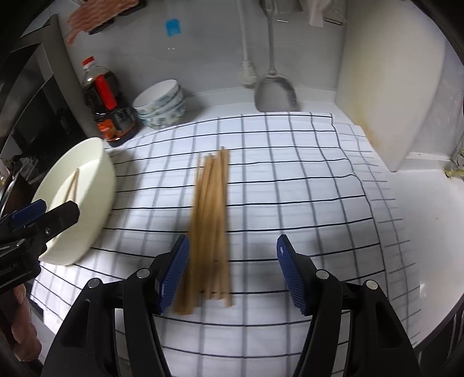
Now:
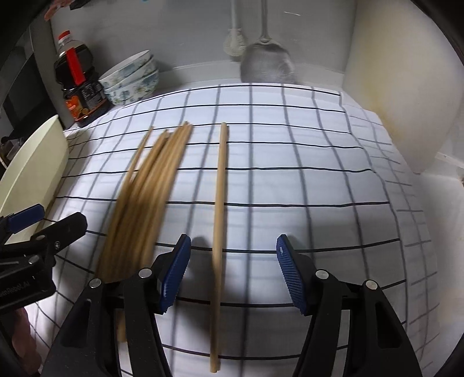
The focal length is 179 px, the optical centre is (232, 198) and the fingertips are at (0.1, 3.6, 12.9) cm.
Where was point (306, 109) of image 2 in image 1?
[307, 132]
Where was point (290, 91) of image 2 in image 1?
[294, 118]
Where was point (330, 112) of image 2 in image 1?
[324, 132]
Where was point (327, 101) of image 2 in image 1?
[322, 123]
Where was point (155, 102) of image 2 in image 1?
[191, 129]
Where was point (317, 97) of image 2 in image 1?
[314, 120]
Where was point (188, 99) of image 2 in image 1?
[220, 127]
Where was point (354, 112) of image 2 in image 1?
[343, 129]
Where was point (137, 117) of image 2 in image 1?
[178, 141]
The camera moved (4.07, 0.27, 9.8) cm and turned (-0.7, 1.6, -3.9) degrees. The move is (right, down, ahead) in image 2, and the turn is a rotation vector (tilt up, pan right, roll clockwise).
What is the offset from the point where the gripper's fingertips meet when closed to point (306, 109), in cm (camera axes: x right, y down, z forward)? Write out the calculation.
Match in image 1: (307, 132)
Lens distortion: too large to triangulate
Depth by eye: about 21.4 cm
Right of the camera: about 10.4 cm
Down from the camera: about -12.5 cm
Offset = (right, down, depth) - fingertips = (10.4, -12.5, 21.4) - (0.1, 3.6, 12.9) = (10.3, -16.1, 8.5) cm
Would closing now pinch that exact spot? no
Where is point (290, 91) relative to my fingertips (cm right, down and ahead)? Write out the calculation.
Match in image 1: (294, 118)
Lens distortion: too large to triangulate
Depth by eye: about 22.1 cm
Right of the camera: about 8.5 cm
Down from the camera: about -15.8 cm
Offset = (right, down, depth) - fingertips = (8.5, -15.8, 22.1) - (0.1, 3.6, 12.9) = (8.4, -19.4, 9.2) cm
Would closing now pinch that exact spot? no
